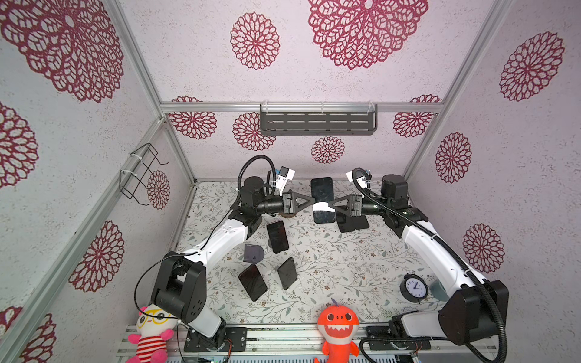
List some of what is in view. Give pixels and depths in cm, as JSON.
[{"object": "phone on middle grey stand", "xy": [277, 235], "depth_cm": 90.5}, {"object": "front-left phone on white stand", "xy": [255, 286], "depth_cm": 98.1}, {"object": "front-right phone on white stand", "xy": [287, 273], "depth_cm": 93.2}, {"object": "black alarm clock", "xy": [413, 288], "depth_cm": 83.8}, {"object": "red shark plush toy", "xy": [337, 325], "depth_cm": 70.5}, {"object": "grey phone stand", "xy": [253, 254], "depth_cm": 90.6}]
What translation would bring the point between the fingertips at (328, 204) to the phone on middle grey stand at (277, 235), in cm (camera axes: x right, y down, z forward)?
-17.1, 12.9, 18.6
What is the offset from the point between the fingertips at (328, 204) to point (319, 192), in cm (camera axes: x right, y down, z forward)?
-2.8, -3.8, 0.5
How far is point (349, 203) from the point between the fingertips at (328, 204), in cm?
6.8
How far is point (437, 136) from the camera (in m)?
1.03
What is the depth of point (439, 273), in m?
0.48
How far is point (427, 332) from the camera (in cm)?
56.3
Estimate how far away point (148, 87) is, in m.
0.86
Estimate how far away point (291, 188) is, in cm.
120.7
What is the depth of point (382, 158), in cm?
118.9
